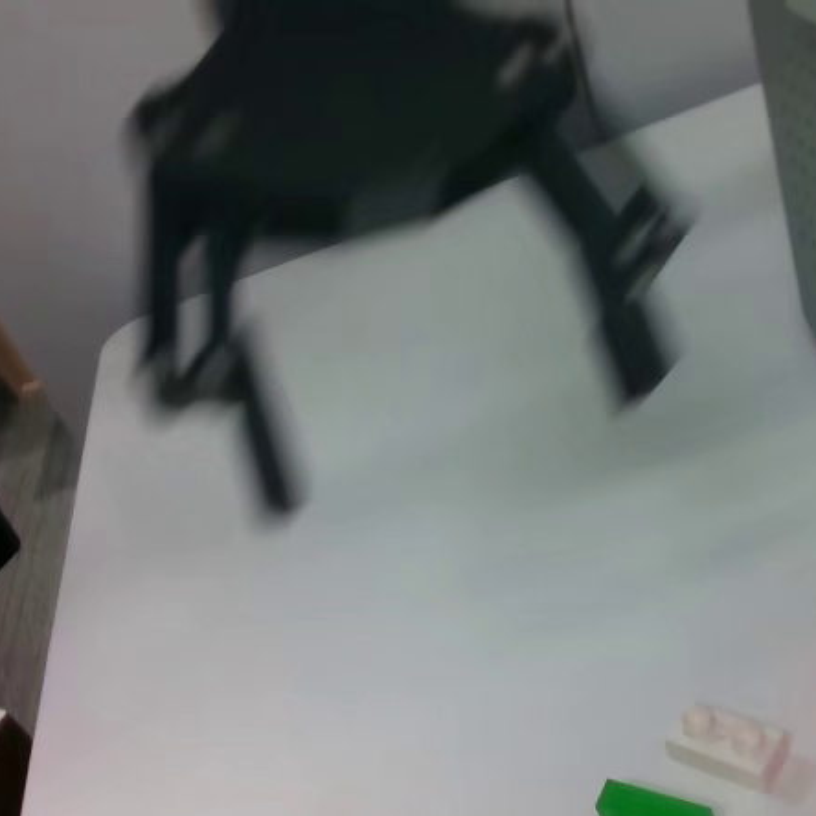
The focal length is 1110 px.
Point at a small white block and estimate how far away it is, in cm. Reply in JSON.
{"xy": [721, 743], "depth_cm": 31.7}
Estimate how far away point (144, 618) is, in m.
0.448
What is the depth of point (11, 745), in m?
0.777
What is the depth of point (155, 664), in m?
0.425
